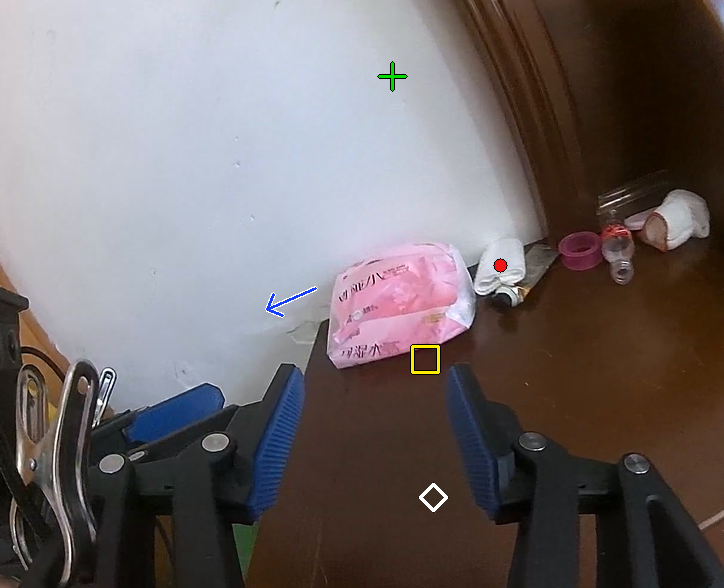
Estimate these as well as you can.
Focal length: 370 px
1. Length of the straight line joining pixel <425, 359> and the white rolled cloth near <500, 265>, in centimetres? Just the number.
11.3
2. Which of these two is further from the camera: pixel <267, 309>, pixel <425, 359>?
pixel <267, 309>
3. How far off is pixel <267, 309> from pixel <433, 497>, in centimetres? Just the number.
32.7
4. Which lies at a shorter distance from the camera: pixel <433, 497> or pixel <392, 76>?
pixel <433, 497>
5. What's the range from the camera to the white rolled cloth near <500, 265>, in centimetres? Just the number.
32.5
